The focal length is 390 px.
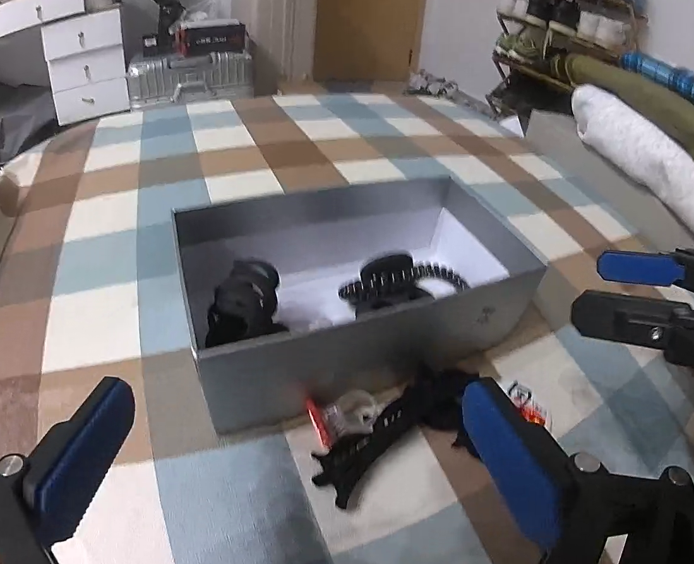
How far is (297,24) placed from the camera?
138.0cm

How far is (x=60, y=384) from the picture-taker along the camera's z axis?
0.163 meters

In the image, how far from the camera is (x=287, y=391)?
0.161 meters

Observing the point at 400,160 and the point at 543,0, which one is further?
the point at 543,0

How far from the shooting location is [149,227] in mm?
271

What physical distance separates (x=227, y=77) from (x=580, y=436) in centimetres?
146.7

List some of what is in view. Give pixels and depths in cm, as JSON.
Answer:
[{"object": "grey rectangular cardboard box", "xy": [360, 358], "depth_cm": 16.6}]

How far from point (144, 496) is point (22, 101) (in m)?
1.958

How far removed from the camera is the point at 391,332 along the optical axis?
0.162m

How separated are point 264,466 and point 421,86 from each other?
2.235 metres

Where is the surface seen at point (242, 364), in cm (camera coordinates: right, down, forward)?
(-3.7, 3.0, 13.4)

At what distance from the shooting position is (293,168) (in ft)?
1.192

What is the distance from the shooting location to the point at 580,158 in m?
0.459

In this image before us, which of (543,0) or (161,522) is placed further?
(543,0)

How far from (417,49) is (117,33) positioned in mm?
1827

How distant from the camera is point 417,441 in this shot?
0.180m

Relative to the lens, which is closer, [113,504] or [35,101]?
[113,504]

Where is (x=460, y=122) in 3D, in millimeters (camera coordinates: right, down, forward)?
(184, -245, 556)
